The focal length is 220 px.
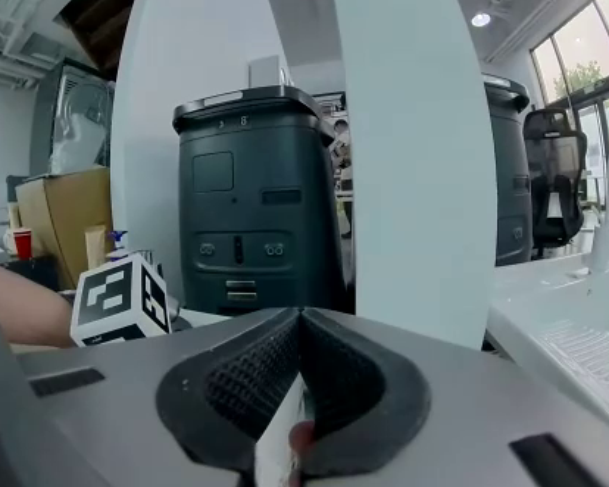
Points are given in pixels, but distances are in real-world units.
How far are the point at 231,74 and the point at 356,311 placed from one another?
1738 millimetres

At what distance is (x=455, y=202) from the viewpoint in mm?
271

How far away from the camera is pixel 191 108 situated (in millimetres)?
571

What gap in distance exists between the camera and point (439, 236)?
28.5 centimetres

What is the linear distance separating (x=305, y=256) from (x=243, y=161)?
352mm

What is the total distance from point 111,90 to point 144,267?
6.582 feet

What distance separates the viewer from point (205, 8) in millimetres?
832

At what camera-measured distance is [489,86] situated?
0.423 m

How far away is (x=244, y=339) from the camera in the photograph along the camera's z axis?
85 millimetres

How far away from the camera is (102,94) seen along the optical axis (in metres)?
1.054

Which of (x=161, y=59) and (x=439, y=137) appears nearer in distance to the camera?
(x=439, y=137)

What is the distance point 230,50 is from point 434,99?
1730 mm

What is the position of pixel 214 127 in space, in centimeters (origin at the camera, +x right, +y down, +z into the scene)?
(-29.7, -37.0, 62.4)

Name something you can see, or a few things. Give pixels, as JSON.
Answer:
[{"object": "thin white card", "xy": [274, 467]}]

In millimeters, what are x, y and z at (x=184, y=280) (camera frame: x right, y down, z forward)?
(-445, 149, 782)

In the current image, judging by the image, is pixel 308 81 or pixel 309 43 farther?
pixel 308 81

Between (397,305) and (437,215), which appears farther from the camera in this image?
(397,305)

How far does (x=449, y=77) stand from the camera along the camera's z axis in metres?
0.227
